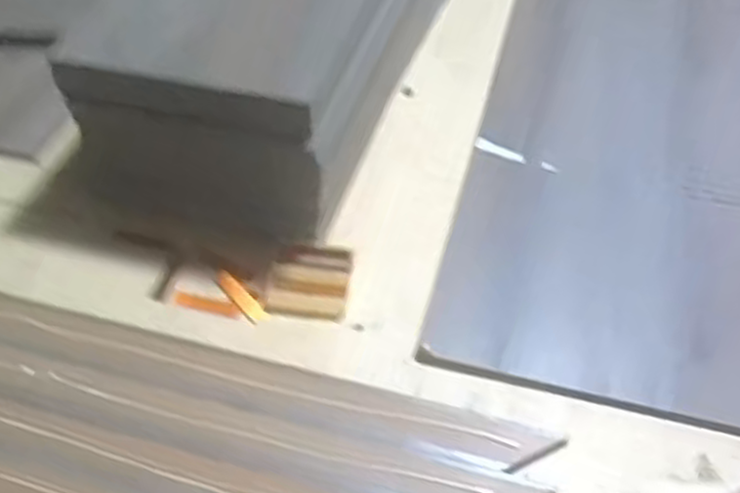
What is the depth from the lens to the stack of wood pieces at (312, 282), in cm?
66.9
